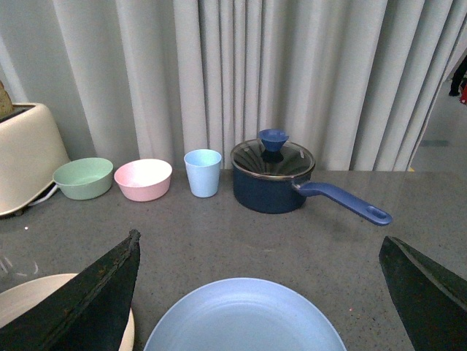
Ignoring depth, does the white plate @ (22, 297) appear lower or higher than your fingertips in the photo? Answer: The white plate @ (22, 297) is lower in the photo.
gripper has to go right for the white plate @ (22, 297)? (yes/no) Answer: No.
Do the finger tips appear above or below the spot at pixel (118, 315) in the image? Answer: The finger tips appear above the spot at pixel (118, 315) in the image.
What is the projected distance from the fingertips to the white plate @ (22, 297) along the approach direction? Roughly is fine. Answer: I'd say 7 in.
